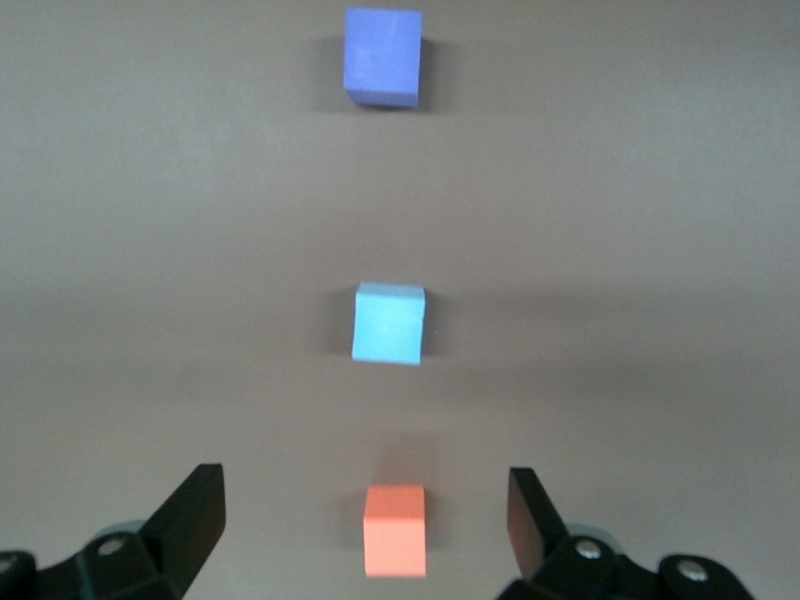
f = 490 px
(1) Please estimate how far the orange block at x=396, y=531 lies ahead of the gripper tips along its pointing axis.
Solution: Approximately 29.0 centimetres.
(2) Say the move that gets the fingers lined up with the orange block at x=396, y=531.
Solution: 0.7 centimetres to the right, then 20.2 centimetres down.
